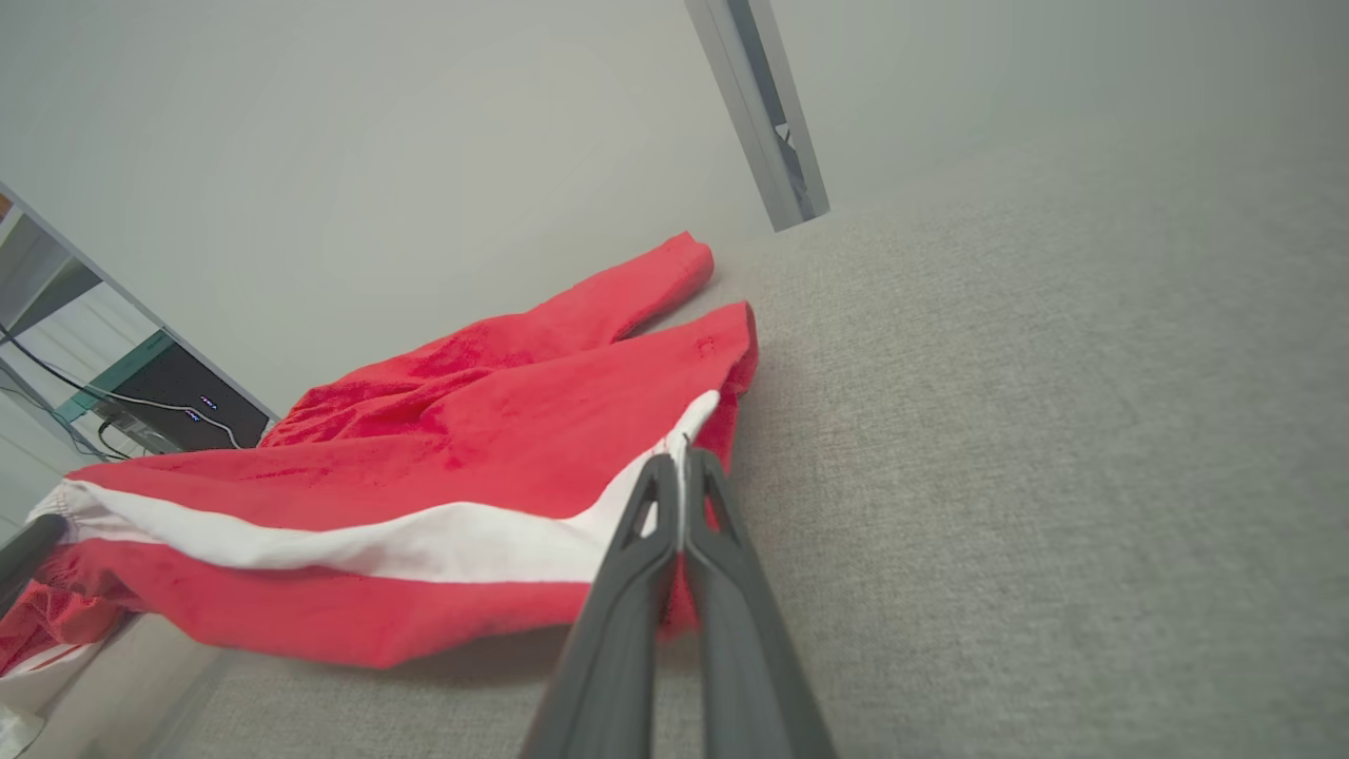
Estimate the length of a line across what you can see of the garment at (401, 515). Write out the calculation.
Real span ≈ 22.4 cm
Edge pixels: (156, 611), (751, 379)
Span in pixels = √((751 - 156)² + (611 - 379)²) = 639 px
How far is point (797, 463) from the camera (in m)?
0.159
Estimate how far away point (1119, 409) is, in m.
0.125
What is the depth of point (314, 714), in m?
0.179
